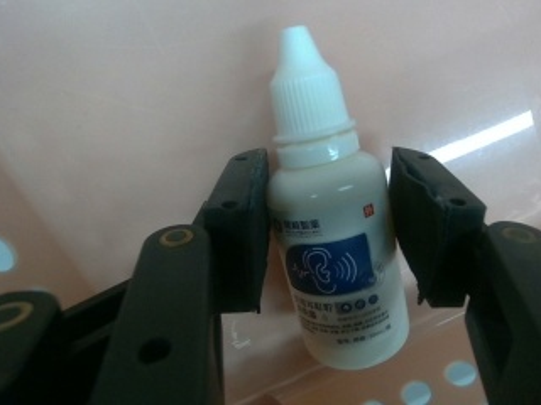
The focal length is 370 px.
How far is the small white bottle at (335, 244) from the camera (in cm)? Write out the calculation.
Physical size ~ 8.4 cm
Edge pixels: (300, 28), (355, 367)
Size in the image = sqrt((355 - 300)**2 + (367 - 28)**2) = 343 px
Depth = focal length * physical size / size in the image = 370 * 8.4 / 343 = 9.1 cm
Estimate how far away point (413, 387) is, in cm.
11.7
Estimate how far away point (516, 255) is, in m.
0.07
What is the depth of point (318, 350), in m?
0.10
